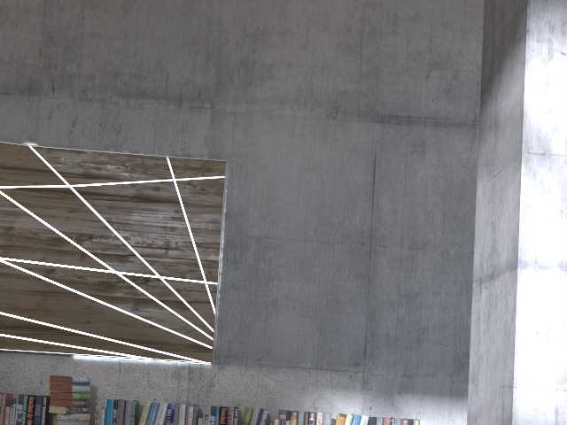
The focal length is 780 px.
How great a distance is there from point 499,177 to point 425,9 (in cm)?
388

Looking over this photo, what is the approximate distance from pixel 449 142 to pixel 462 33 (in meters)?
0.87

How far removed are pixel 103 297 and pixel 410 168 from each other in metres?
2.49

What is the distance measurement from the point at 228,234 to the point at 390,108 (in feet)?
5.15

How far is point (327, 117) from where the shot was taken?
6048 mm

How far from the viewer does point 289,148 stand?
5.98m

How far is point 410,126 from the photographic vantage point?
239 inches

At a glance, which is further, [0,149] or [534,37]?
[0,149]

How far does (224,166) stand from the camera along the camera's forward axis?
5.90 meters

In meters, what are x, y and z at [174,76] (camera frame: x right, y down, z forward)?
(-0.83, -1.01, 6.06)

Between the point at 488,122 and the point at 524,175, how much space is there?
0.48 m

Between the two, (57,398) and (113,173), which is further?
(113,173)

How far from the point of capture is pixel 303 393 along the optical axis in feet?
18.3

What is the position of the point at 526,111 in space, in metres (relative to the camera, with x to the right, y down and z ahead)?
(0.76, -0.31, 2.49)

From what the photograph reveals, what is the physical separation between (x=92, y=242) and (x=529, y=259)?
397cm

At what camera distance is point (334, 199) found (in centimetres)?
591

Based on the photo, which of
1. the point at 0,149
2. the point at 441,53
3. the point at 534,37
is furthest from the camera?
the point at 441,53

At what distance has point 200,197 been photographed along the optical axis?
19.2ft

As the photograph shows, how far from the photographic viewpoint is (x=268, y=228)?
19.2ft

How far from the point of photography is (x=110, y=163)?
5858 mm

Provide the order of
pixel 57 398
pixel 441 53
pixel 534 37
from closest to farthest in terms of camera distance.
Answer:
pixel 534 37 → pixel 57 398 → pixel 441 53

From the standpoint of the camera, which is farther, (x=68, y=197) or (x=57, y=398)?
(x=68, y=197)

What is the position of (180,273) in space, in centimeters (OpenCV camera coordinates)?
(-76, 45, 571)
